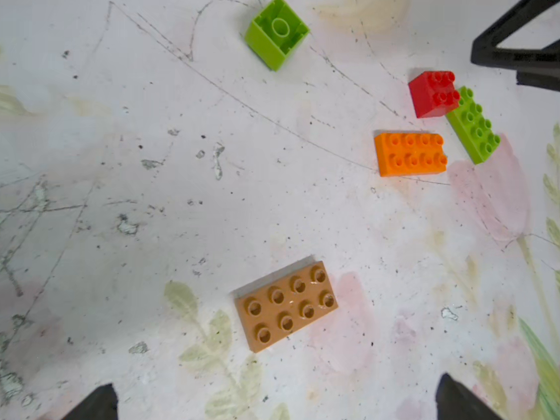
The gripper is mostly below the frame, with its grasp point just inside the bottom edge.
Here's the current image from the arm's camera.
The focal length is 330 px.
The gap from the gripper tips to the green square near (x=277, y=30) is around 22.3 cm.
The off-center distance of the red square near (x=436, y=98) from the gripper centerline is 13.1 cm right.
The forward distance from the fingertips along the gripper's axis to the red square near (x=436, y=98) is 22.8 cm.
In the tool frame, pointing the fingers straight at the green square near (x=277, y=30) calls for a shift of 0.1 cm left and 9.1 cm up.
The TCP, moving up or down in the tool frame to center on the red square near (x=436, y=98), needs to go 4.4 cm up.
